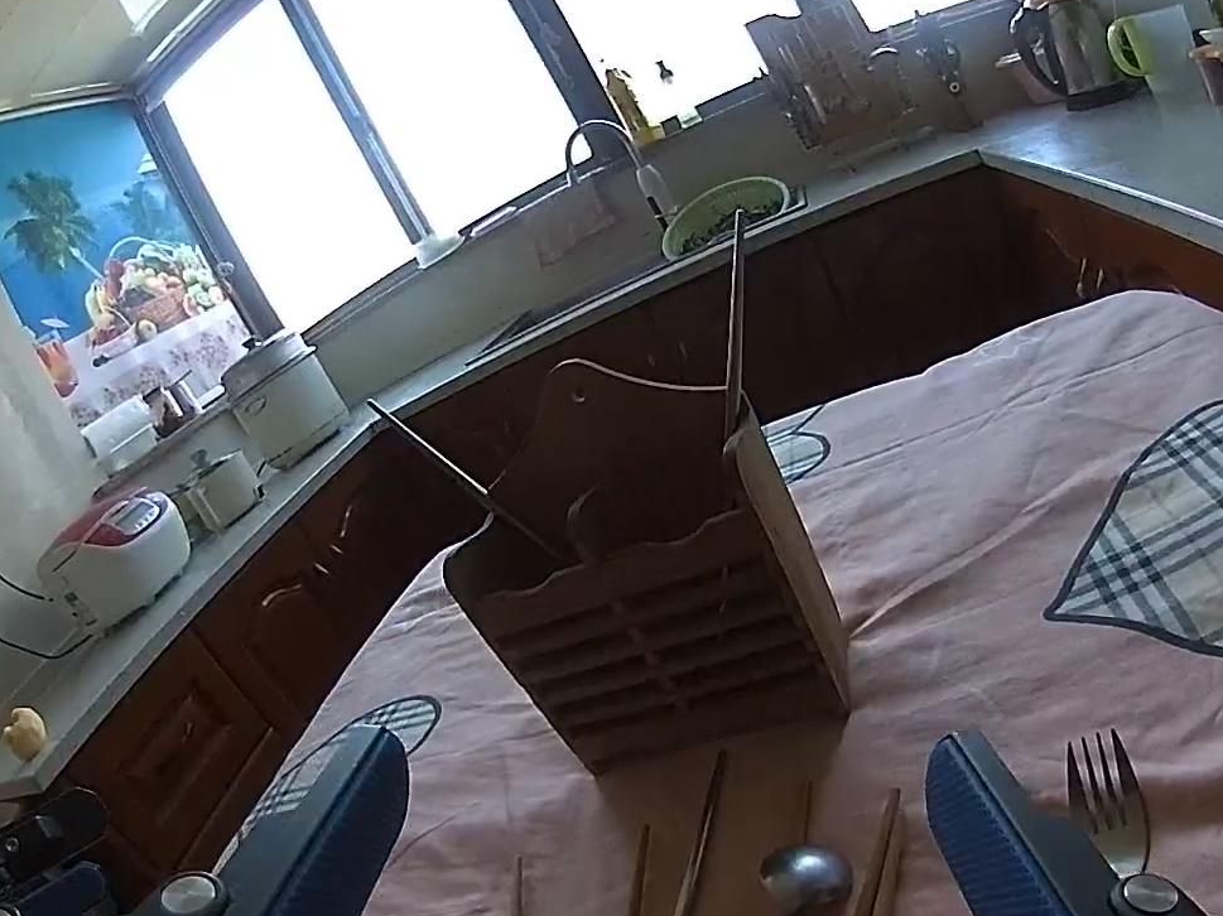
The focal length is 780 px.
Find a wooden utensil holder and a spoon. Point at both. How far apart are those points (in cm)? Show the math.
Wooden utensil holder: pixel (697, 625), depth ≈ 33.6 cm
Spoon: pixel (803, 874), depth ≈ 26.6 cm
Difference in the image plane ≈ 9.5 cm
Depth difference = 33.6 - 26.6 = 7.0 cm
Total distance = √(difference in the image plane² + depth difference²) = √(9.5² + 7.0²) = 11.8 cm
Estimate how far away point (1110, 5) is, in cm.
127.1
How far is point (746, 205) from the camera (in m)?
1.67
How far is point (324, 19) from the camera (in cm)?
190.3
